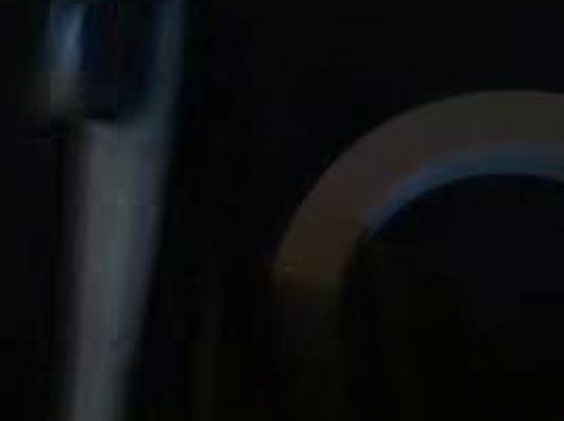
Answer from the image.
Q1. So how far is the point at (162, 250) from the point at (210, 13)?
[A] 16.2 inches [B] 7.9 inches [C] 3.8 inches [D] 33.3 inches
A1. B

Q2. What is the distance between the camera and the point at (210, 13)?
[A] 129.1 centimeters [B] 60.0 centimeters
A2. B

